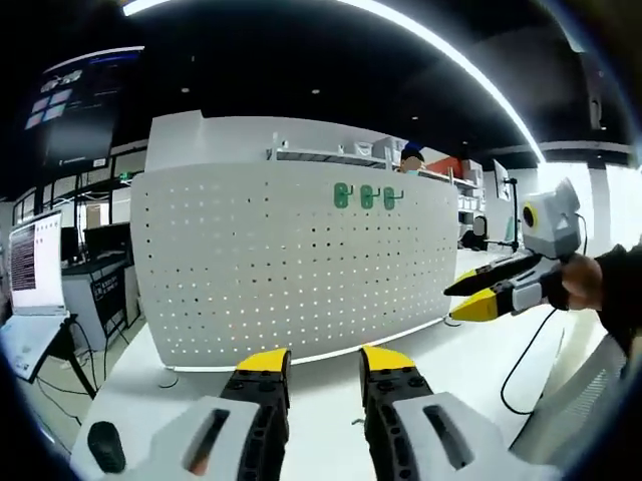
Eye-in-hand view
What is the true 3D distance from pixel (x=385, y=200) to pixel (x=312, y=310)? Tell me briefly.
roughly 24.7 cm
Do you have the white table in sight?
Yes
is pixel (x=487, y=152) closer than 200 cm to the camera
No
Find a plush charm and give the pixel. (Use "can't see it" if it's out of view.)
can't see it
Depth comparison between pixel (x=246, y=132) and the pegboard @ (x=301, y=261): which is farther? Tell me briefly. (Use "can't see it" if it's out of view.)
pixel (x=246, y=132)
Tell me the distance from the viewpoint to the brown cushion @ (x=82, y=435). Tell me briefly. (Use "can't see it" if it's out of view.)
can't see it
